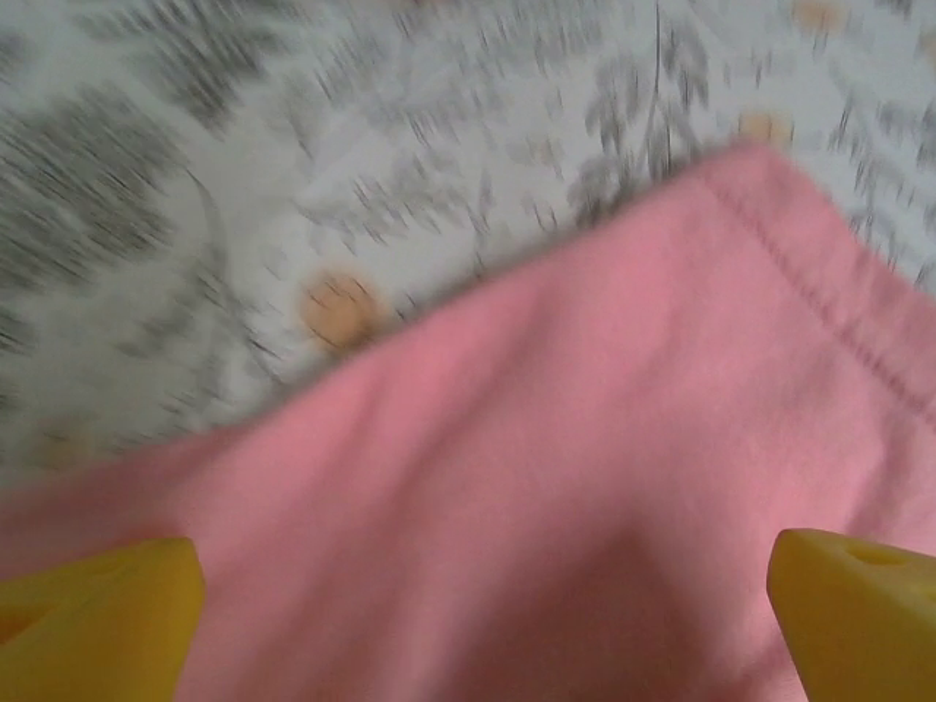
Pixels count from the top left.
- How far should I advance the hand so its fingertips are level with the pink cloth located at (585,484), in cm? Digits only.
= 3.3
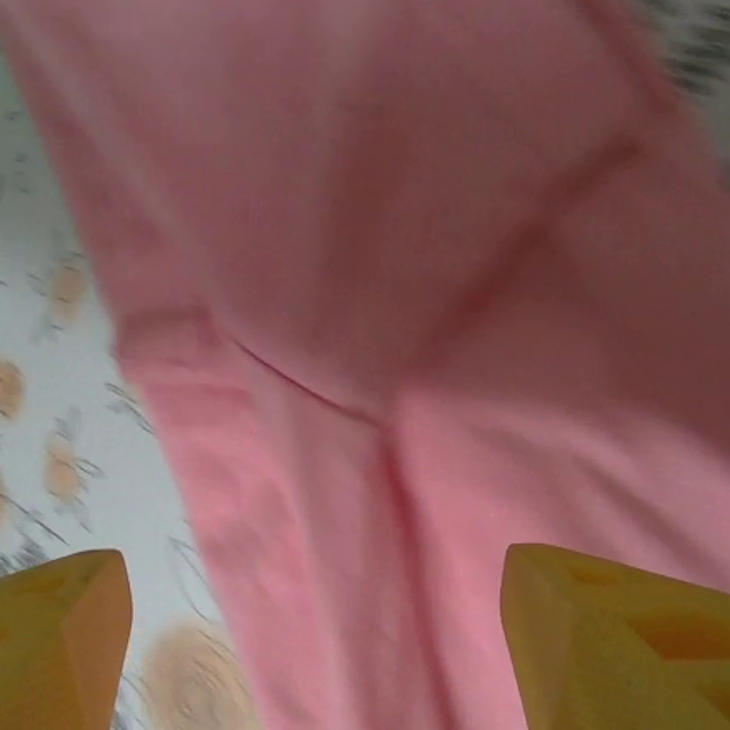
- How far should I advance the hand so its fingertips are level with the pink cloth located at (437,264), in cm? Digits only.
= 6.7
